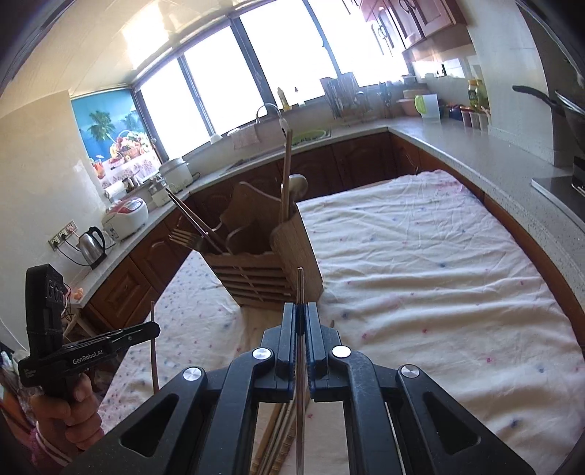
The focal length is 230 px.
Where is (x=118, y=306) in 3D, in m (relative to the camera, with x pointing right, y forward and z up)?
(-0.897, 0.841, -0.276)

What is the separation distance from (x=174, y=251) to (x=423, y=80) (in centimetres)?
230.1

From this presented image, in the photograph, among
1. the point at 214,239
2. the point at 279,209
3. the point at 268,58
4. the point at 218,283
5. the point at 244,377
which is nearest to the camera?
the point at 244,377

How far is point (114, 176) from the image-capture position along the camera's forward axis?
143.8 cm

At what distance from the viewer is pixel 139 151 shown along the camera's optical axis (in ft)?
5.668

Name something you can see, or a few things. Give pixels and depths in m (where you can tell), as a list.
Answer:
- holder [263,267]: 0.278 m
- rice cooker [124,216]: 1.036 m
- thin metal chopstick [300,289]
- sink [307,135]
- kettle [91,241]

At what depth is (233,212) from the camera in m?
0.324

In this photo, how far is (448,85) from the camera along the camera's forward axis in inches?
35.75

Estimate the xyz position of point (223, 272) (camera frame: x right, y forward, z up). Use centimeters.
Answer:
(-11.0, 32.3, -3.1)

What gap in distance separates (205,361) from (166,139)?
2.541 m

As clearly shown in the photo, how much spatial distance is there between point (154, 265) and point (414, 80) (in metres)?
2.343

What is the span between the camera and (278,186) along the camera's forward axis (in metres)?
1.412

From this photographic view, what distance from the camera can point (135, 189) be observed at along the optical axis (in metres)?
1.534

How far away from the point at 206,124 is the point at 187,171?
542 millimetres

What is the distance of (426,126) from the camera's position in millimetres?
819

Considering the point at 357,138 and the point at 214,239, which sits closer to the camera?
the point at 214,239

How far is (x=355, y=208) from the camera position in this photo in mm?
504

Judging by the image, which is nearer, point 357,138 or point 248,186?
point 248,186
